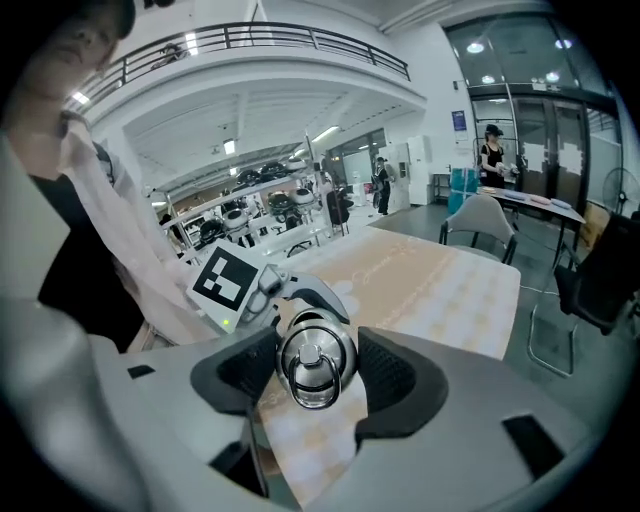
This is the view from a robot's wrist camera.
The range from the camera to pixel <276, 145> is 160.7 centimetres.
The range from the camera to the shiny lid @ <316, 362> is 7.5 centimetres.
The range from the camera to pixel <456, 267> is 35.3 centimetres.
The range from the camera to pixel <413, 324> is 27.0 centimetres.
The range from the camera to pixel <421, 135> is 260.0 centimetres.
